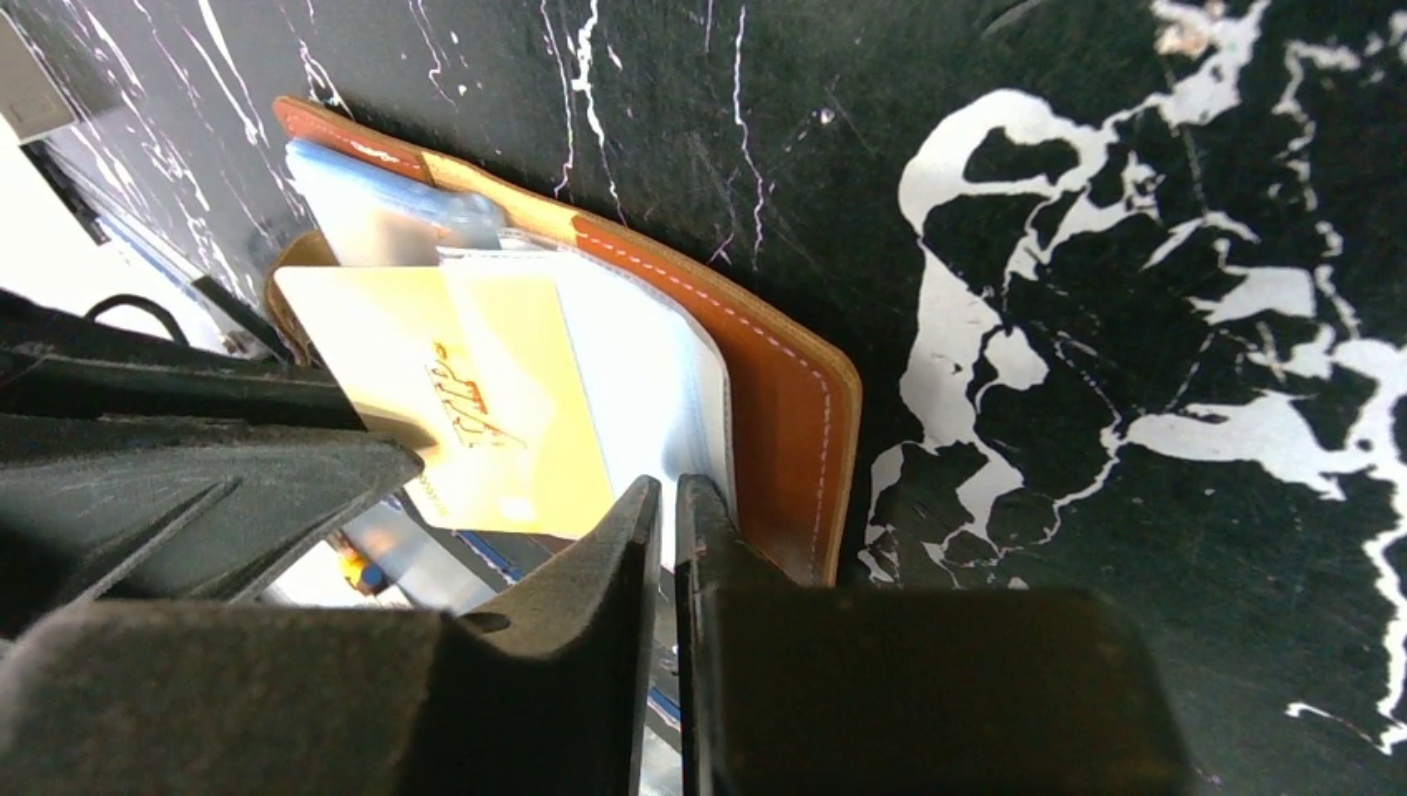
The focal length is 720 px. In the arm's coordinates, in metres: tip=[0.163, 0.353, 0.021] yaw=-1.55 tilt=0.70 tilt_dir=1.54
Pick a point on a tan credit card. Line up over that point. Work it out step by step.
Tan credit card: pixel (452, 368)
Spot straight below the gripper: (694, 464)
Gap right in the picture ≈ -0.044 m
Gap up in the picture ≈ 0.018 m
Picture right, in the arm's axes = (cos(yaw), sin(yaw)) = (cos(-1.55), sin(-1.55)) = (0.021, -1.000)
Picture up, in the arm's axes = (-sin(yaw), cos(yaw)) = (1.000, 0.021)
Move = gap right * picture right + gap up * picture up = -0.044 * (0.021, -1.000) + 0.018 * (1.000, 0.021) = (0.017, 0.044) m
Target = tip + move = (0.163, 0.353) + (0.017, 0.044) = (0.180, 0.397) m
Length of the move = sqrt(0.017^2 + 0.044^2) = 0.047 m
Lined up to begin with (within 0.02 m)? 0.047 >= 0.02, so no
